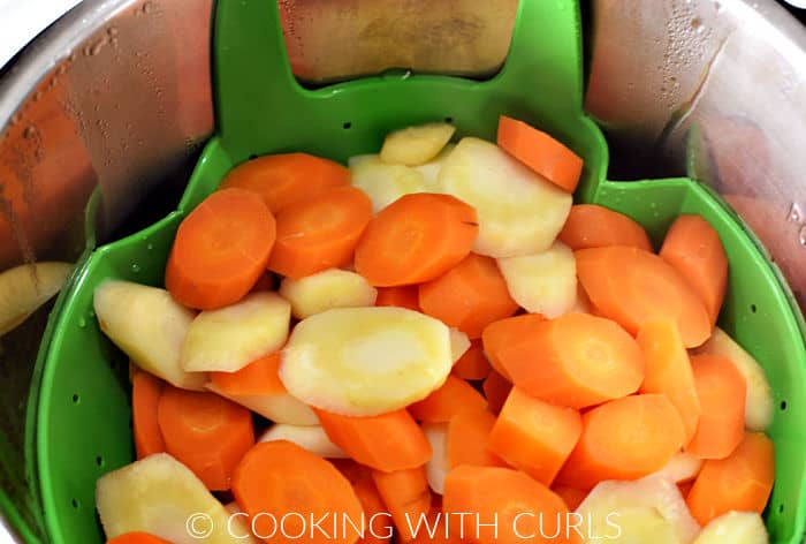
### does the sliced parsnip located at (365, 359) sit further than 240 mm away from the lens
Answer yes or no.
Yes

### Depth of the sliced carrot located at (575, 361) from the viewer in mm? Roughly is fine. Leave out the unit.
380

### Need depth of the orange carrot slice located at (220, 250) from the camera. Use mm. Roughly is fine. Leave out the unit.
398

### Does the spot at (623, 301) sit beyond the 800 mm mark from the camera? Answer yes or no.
No

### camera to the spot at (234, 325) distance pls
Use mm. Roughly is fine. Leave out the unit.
389

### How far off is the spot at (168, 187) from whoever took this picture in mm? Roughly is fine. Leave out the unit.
422

